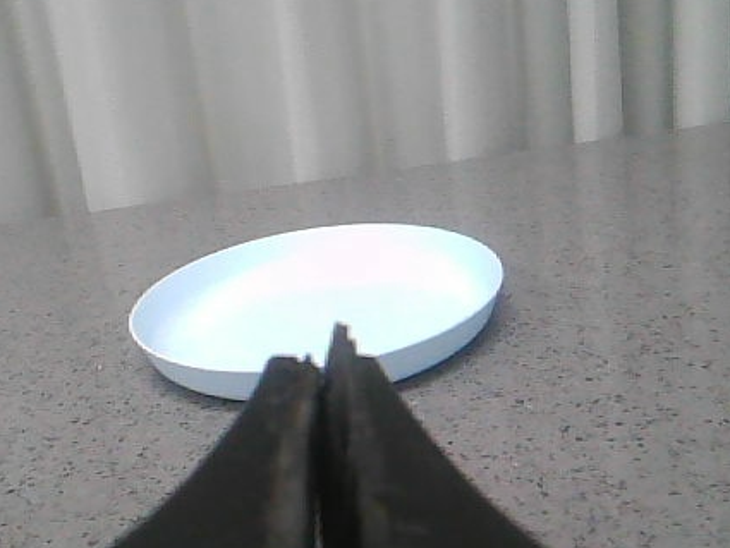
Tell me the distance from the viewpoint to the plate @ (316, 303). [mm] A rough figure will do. 451 mm
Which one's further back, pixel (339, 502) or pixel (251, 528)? Pixel (339, 502)
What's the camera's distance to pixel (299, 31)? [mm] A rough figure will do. 664 mm
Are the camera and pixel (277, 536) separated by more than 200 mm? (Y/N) N
